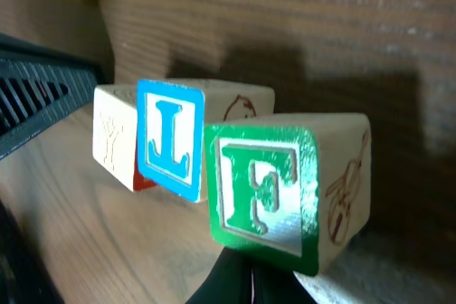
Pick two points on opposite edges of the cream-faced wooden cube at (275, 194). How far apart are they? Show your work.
Real span ≈ 4.0 cm
Edges: (208, 195), (369, 193)
Span in pixels = √((369 - 208)² + (195 - 193)²) = 161 px
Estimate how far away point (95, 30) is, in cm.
16.2
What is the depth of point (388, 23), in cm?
6.9
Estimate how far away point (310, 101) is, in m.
0.08
